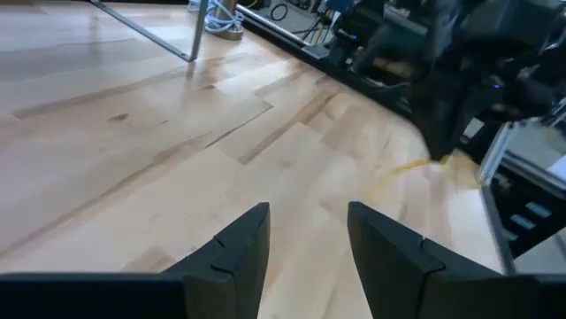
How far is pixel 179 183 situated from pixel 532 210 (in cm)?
71.0

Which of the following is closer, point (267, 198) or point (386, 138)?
point (267, 198)

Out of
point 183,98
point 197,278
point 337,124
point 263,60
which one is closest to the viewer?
point 197,278

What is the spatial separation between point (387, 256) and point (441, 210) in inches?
14.53

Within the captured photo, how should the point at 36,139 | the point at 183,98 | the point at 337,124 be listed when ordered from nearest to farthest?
the point at 36,139 → the point at 183,98 → the point at 337,124

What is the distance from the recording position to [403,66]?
0.913 feet

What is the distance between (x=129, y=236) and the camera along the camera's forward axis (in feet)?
0.66

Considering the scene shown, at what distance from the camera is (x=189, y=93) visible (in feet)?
1.23

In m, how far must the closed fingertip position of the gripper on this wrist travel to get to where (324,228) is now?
0.18

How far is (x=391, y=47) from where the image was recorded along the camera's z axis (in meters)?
0.27

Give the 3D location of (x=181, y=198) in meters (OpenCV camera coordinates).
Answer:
(-0.088, 0.030, 0.242)

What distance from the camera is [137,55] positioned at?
1.307ft

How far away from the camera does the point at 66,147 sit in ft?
0.78

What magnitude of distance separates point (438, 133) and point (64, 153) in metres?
0.33

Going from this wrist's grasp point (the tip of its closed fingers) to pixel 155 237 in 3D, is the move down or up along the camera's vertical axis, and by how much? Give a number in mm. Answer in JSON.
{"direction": "down", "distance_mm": 35}

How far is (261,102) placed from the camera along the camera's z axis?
1.418ft

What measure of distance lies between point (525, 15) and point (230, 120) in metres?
0.30

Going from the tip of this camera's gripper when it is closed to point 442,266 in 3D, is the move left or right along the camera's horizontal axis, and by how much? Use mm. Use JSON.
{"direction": "right", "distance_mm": 24}

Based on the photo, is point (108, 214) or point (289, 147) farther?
point (289, 147)

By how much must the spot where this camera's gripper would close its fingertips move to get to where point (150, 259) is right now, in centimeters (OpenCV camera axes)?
(-10.2, 4.7, 8.4)

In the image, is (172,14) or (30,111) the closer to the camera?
(30,111)

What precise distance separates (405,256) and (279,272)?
172mm

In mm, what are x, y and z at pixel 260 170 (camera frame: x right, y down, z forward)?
(-27, 9, 309)

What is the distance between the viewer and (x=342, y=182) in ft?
1.15

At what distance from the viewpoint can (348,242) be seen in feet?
0.91

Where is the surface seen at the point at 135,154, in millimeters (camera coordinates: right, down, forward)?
(-136, -7, 259)

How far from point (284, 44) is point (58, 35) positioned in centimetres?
44.7
